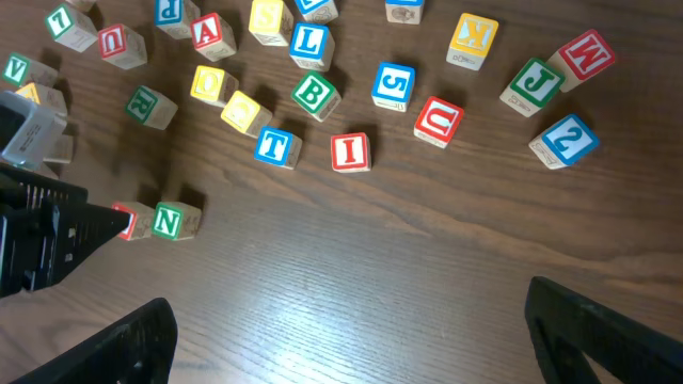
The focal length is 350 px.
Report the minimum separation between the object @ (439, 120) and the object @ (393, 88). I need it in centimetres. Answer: 1.3
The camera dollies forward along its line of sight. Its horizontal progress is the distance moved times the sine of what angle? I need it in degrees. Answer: 11
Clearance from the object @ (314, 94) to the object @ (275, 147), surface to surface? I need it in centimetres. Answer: 2.3
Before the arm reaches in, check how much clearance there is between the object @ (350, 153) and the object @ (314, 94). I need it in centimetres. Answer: 2.4
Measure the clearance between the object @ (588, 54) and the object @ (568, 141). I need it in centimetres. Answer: 2.1
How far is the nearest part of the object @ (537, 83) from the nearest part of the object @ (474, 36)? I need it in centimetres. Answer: 2.7
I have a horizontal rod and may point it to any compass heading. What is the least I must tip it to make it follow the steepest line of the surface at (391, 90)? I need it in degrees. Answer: 2
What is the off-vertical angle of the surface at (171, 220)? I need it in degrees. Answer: 88
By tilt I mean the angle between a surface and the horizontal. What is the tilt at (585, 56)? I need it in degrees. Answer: 1
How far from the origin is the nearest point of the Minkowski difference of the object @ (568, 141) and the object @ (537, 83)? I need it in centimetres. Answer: 1.5
